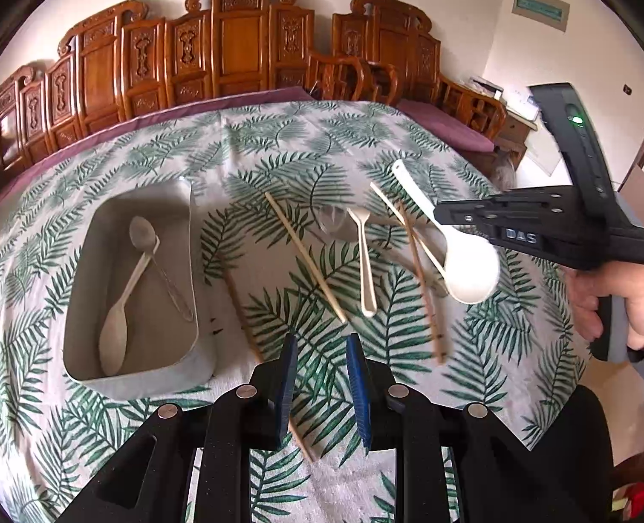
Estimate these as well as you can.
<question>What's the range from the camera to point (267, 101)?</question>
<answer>910 millimeters</answer>
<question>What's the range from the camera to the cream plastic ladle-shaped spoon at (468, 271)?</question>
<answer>190 millimeters</answer>
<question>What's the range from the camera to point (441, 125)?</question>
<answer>933 millimeters</answer>
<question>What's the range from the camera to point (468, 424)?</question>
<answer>54 millimeters</answer>
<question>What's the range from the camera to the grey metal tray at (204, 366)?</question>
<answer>156 millimeters</answer>
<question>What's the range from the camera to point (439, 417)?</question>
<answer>63 millimeters</answer>
